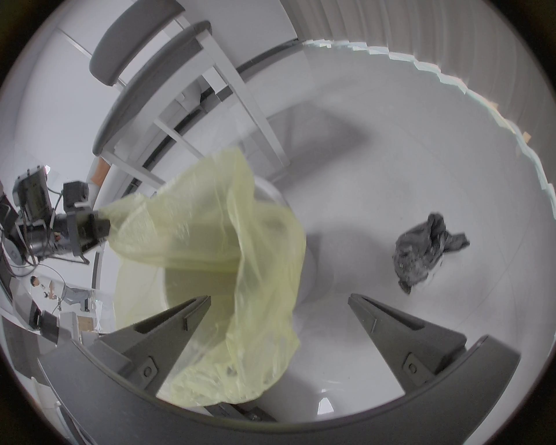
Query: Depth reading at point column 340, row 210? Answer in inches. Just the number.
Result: 14.1
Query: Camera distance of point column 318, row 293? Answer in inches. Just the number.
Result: 12.4
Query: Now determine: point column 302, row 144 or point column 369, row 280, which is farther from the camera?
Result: point column 302, row 144
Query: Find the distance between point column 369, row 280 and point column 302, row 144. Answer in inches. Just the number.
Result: 18.1
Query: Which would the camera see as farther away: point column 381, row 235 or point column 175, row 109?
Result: point column 175, row 109
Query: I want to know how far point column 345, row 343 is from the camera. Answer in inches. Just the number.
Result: 9.9
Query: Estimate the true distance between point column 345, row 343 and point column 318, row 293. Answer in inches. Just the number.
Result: 5.1
